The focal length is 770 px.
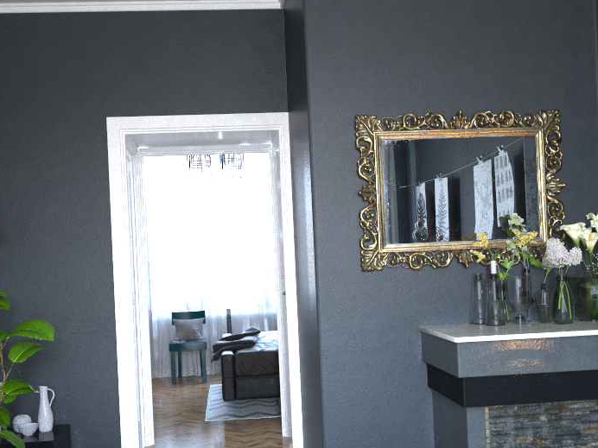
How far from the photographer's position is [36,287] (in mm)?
4738

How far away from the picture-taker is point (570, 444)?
150 inches

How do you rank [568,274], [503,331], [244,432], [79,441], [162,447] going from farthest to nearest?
[244,432] > [162,447] > [79,441] > [568,274] > [503,331]

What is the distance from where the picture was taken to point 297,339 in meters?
4.84

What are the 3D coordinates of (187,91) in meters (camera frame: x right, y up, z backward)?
(-0.70, 0.84, -4.90)

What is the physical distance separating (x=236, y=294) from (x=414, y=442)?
18.9ft

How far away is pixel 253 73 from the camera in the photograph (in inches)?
195

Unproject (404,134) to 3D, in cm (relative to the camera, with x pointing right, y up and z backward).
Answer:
(52, 44, -382)

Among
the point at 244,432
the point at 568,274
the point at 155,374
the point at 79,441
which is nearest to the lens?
the point at 568,274

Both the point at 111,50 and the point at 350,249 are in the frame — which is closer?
the point at 350,249

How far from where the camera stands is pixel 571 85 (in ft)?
12.9

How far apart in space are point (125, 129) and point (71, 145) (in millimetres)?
352

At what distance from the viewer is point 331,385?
3.74 metres

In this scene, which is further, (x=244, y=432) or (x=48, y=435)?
(x=244, y=432)

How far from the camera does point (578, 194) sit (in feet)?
12.8

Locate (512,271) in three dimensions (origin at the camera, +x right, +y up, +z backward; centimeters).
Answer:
(108, -24, -386)

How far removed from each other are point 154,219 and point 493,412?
6.23 meters

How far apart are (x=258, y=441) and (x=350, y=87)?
2.96 meters

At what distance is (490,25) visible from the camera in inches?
154

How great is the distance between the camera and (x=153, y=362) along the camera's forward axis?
30.3 feet

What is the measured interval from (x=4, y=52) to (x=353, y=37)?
7.57 ft

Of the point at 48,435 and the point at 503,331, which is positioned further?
the point at 48,435

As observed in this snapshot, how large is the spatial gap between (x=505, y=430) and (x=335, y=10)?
2246 mm
